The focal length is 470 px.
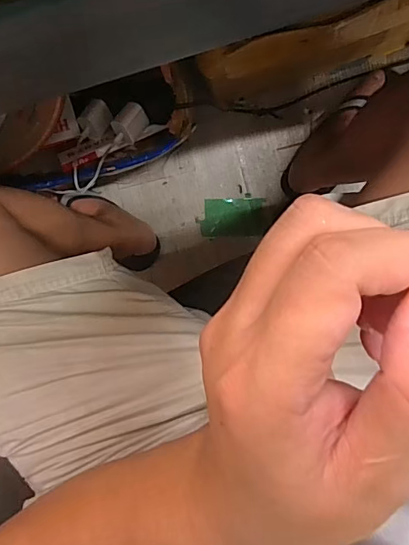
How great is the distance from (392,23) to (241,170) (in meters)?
0.36

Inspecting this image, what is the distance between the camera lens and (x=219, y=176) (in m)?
0.86

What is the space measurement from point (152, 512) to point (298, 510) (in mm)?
103

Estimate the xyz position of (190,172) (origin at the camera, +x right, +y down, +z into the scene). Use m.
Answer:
(-0.026, -0.192, 0.866)

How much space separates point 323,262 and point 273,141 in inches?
29.89

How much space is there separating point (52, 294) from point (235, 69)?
36.6 centimetres

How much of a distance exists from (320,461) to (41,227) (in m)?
0.49

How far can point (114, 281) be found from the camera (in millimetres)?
450

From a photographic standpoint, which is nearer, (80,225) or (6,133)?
(6,133)

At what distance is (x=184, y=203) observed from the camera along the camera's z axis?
2.887 feet

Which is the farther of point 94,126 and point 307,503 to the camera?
point 94,126

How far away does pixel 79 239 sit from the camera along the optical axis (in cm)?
63.6

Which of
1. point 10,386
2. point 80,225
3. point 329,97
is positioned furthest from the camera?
point 329,97

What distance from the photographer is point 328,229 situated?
146mm

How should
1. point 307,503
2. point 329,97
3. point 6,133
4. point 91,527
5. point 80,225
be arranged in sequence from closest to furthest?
1. point 307,503
2. point 91,527
3. point 6,133
4. point 80,225
5. point 329,97

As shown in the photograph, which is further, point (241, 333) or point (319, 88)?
point (319, 88)

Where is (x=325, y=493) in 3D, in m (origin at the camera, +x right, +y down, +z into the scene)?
(0.036, 0.065, 0.151)

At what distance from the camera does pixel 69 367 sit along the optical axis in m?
0.41

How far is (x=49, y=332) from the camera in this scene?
1.340ft

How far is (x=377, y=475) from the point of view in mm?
146

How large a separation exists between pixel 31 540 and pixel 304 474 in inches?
8.68

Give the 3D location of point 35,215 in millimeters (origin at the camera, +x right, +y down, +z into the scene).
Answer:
(-207, -72, 558)

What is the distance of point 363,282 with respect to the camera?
132 millimetres
